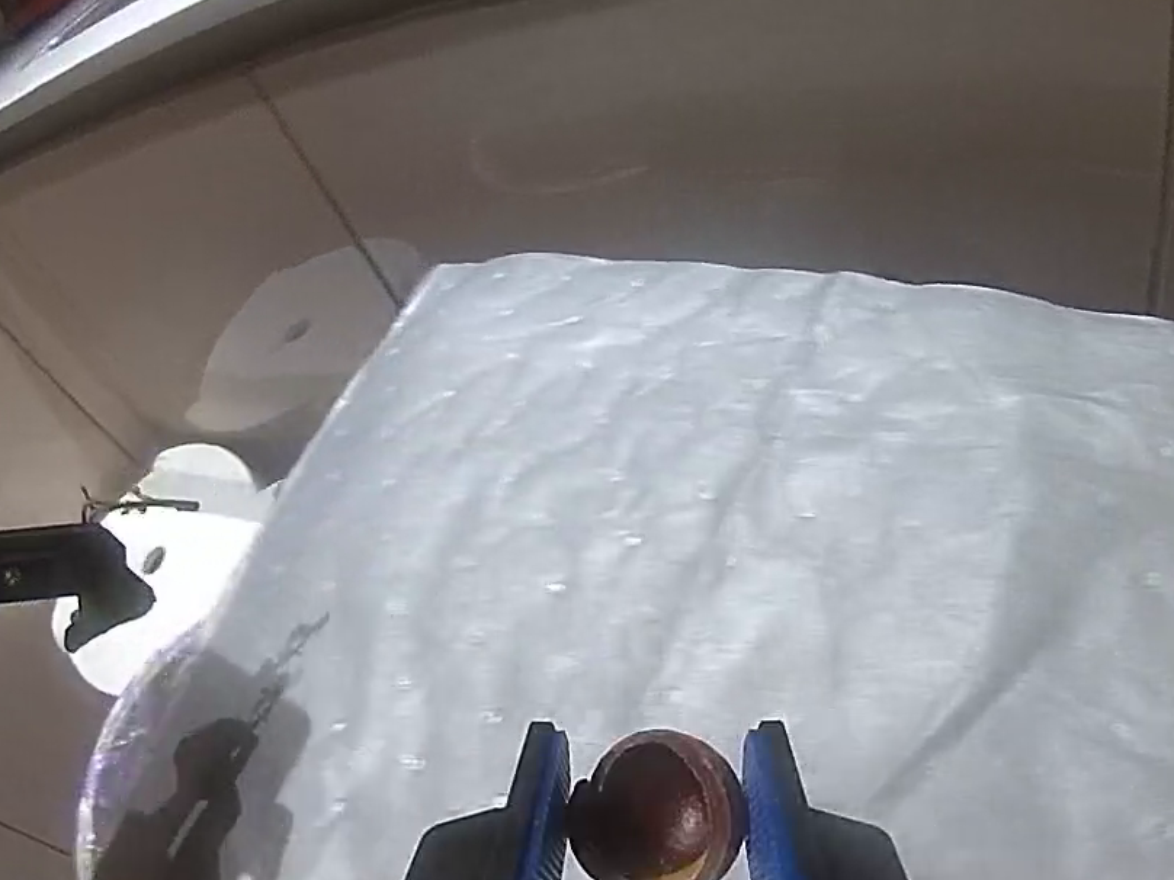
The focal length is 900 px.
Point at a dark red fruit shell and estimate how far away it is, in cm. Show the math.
Location: (658, 812)
Edge pixels: (597, 765), (725, 875)
Size in the image = √((725 - 597)² + (875 - 765)²) = 169 px
Real size ≈ 2.3 cm
Distance from the camera = focal length · real size / size in the image = 900 · 2.3 / 169 = 12.2 cm
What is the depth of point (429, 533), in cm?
30.7
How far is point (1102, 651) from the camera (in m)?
0.214
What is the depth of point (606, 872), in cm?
11.6
